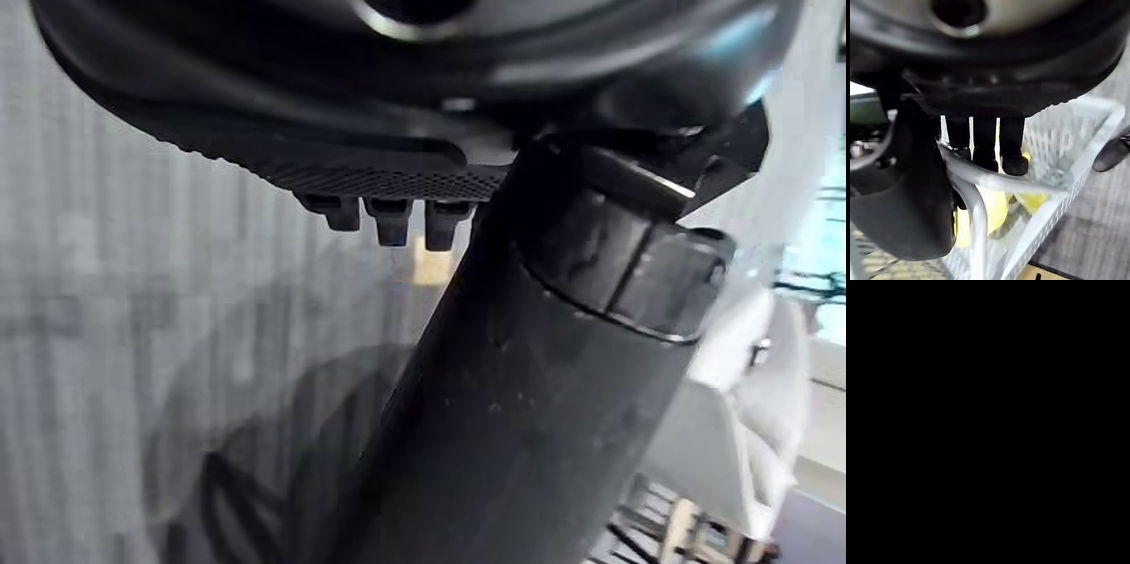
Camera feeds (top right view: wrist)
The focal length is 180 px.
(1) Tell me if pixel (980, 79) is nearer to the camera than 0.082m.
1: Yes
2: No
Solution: 1
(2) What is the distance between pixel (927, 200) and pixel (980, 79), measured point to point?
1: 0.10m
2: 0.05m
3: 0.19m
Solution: 2
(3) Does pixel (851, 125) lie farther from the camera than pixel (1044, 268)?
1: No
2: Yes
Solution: 1
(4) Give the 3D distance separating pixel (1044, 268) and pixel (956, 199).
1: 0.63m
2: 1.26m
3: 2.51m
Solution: 1
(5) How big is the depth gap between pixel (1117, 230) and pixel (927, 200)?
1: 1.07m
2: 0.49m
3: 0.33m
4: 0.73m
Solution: 2
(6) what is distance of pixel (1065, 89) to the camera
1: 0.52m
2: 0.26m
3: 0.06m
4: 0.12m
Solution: 3
